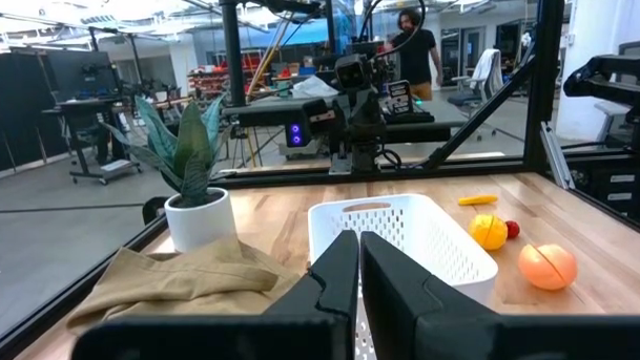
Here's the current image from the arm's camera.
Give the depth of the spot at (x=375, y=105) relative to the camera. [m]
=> 0.651 m
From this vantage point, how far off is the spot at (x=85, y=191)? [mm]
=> 3361 mm
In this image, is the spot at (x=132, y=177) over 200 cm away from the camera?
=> yes
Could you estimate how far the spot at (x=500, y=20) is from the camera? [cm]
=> 413.7 cm
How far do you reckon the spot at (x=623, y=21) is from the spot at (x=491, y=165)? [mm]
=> 2596 mm
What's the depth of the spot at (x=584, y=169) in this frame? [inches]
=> 27.4 in
